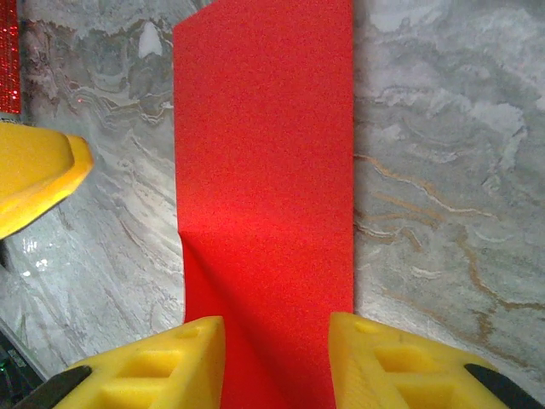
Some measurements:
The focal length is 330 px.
Tell me the distance from the viewpoint to the spot at pixel (300, 286). (Unit: cm) Say it as you would aloud.
Thirteen centimetres
How far away from the viewer does the spot at pixel (240, 213) sit (cm)? Say it as you would aloud.
Fifteen centimetres
Depth estimate for the spot at pixel (114, 133), please. (Unit: cm) Say it as you would aloud.
Twenty-one centimetres
What's the distance between the spot at pixel (300, 286) and the spot at pixel (240, 213) (cm)? Say it as you would aloud.
Four centimetres
What's the z-distance of the spot at pixel (530, 184) from the camera (cm)? Say it as you would aloud.
Eight centimetres
What's the depth of the spot at pixel (317, 66) in this frame (cm)? Say it as you would aloud.
Twelve centimetres
In terms of depth, which comes first from the camera: the spot at pixel (487, 339) or the spot at pixel (163, 58)?
The spot at pixel (487, 339)
Give the 3D distance separating the spot at pixel (114, 133) and the spot at pixel (163, 58). (Unit: cm) Say it as you would aloud.
Six centimetres
